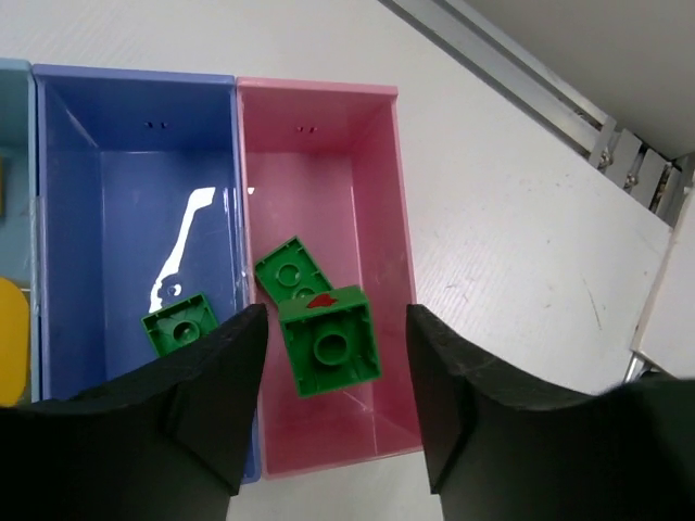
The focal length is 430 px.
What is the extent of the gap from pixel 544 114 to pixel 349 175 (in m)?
0.186

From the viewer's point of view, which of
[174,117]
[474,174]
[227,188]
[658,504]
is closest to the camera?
[658,504]

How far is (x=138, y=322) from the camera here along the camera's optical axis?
0.725 ft

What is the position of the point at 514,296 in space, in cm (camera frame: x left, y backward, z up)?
(-11.2, -29.0, -2.1)

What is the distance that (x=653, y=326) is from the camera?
316mm

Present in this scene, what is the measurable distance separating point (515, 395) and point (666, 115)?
1.274ft

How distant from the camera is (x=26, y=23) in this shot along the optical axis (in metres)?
0.226

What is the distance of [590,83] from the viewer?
13.66 inches

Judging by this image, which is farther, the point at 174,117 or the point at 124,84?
the point at 174,117

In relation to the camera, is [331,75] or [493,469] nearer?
[493,469]

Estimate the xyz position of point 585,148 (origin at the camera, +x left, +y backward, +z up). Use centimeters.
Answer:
(-19.3, -34.5, 9.7)

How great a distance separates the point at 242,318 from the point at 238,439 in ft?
0.111

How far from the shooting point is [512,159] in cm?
30.3

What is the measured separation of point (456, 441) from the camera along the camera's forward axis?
0.080 m

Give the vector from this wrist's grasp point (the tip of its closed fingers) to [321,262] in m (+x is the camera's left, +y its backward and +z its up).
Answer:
(0.011, -0.102, 0.019)

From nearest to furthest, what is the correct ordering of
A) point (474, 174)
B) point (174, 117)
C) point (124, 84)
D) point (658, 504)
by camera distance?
point (658, 504) < point (124, 84) < point (174, 117) < point (474, 174)

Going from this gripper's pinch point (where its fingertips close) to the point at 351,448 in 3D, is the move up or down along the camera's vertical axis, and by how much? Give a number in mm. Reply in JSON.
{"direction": "down", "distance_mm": 65}

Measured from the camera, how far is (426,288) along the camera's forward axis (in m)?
0.273

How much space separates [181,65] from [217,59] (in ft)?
0.069

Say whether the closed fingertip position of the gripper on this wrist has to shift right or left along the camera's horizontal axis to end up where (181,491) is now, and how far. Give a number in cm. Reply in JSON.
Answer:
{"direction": "left", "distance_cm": 2.6}

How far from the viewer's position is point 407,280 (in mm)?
194

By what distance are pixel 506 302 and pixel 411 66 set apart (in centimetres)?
17.3

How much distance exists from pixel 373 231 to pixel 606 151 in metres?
0.243

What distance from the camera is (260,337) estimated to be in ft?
0.469

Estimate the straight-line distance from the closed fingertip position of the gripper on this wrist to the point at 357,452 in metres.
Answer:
0.073

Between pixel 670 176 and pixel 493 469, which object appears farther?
pixel 670 176

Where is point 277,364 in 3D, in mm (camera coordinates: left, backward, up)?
(41, -238, -55)
